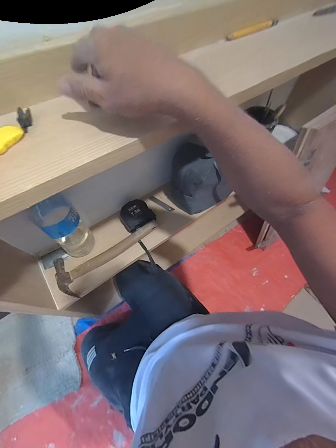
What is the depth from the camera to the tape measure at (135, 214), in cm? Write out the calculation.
Edges: (122, 224), (150, 209)
Real size across the view ≈ 9.5 cm
Size in pixels = √((150 - 122)² + (224 - 209)²) = 32 px
Focal length ≈ 190 px
Depth = focal length · real size / size in pixels = 190 · 9.5 / 32 = 56.4 cm
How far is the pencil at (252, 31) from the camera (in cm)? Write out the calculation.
Edges: (225, 38), (278, 21)
Real size across the view ≈ 10.9 cm
Size in pixels = √((278 - 225)² + (38 - 21)²) = 56 px
Depth = focal length · real size / size in pixels = 190 · 10.9 / 56 = 37.0 cm
